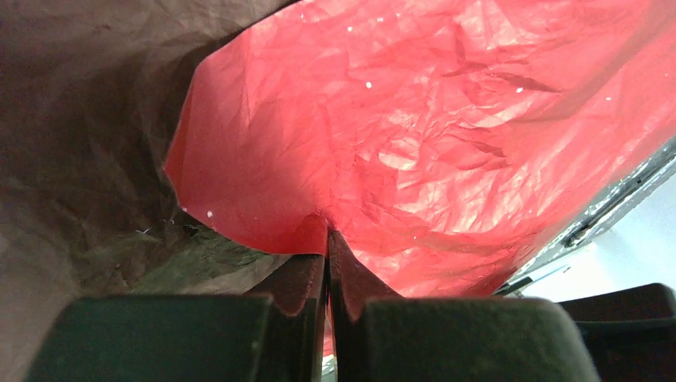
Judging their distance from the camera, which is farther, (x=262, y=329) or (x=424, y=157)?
(x=424, y=157)

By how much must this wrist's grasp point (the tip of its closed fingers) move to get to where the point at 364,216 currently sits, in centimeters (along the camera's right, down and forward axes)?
(1.5, -0.9, -1.3)

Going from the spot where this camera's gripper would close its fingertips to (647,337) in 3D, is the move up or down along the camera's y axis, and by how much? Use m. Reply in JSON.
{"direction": "down", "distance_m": 0.068}

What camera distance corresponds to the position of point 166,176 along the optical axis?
91mm

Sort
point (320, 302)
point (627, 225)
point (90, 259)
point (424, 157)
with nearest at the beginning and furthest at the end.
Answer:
1. point (320, 302)
2. point (90, 259)
3. point (424, 157)
4. point (627, 225)

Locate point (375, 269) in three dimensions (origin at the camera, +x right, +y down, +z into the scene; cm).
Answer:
(2.0, 3.6, 16.3)

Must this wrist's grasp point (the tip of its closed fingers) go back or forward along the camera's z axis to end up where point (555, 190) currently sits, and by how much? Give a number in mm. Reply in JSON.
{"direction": "forward", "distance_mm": 42}

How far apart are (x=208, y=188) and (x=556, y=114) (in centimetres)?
16.0

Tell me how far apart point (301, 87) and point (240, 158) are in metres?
0.026

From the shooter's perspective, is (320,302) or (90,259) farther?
(90,259)

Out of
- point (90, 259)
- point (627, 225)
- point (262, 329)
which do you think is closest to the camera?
point (262, 329)

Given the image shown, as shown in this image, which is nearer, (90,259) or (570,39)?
(90,259)

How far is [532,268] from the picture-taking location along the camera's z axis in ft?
1.711

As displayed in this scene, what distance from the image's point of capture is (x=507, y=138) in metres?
0.153

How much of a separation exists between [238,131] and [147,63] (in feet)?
0.084

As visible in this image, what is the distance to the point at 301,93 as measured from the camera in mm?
93

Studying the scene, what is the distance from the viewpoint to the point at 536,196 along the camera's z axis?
186 mm

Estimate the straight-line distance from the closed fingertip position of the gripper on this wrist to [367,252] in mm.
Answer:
20

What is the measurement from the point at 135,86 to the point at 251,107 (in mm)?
26

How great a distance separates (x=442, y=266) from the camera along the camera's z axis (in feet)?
0.604

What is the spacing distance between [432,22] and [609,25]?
10.0 centimetres

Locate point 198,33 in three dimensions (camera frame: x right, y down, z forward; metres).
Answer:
(-0.028, -0.034, 0.073)

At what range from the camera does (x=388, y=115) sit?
0.113 m

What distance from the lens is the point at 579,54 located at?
14.3cm

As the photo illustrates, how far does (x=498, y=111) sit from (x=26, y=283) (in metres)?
0.171

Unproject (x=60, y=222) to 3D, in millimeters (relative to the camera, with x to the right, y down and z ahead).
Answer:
(-69, 7, 87)

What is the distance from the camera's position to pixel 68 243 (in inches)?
3.63
